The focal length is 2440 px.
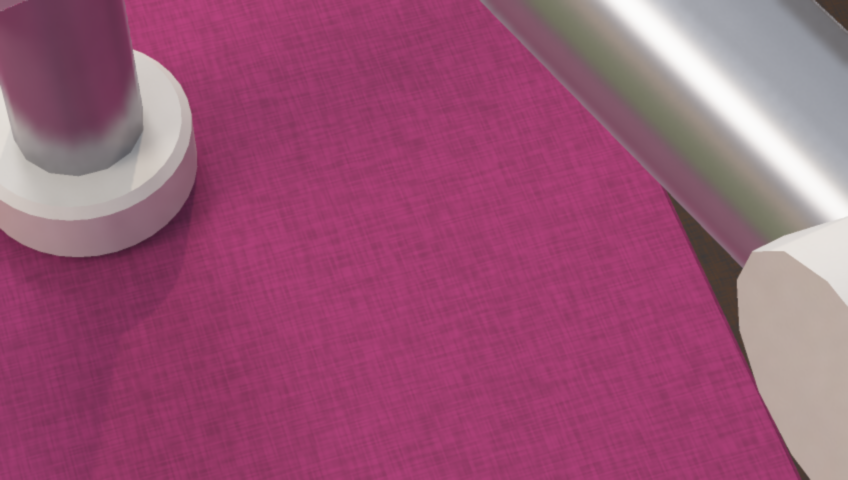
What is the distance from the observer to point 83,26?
949 millimetres

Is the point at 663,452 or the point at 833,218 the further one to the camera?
the point at 663,452

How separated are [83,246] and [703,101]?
1.718ft

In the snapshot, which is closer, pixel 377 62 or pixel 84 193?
pixel 84 193

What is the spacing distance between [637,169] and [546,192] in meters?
0.042

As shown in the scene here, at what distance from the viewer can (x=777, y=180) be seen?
54.0 cm

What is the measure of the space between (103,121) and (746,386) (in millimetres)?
285

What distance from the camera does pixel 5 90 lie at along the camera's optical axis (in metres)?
0.996

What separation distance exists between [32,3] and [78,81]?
2.03 inches

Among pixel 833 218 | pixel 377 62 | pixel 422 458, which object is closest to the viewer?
pixel 833 218

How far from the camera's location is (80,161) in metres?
1.014

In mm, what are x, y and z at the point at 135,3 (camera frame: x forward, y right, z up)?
(1120, -132, 109)

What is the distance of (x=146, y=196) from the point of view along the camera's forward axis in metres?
1.019

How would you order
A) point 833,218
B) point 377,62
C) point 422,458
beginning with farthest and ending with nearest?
point 377,62, point 422,458, point 833,218

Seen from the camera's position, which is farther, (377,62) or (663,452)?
(377,62)

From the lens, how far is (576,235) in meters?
1.044

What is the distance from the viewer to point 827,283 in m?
0.509

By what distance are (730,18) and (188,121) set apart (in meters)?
0.517

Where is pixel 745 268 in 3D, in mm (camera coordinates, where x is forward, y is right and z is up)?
(545, 72, -6)

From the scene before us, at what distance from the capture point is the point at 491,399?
3.273ft

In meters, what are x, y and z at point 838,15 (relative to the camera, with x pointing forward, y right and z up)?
(2.183, 0.371, 0.201)

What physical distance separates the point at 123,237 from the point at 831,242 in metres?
0.553

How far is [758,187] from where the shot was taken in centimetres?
54.3
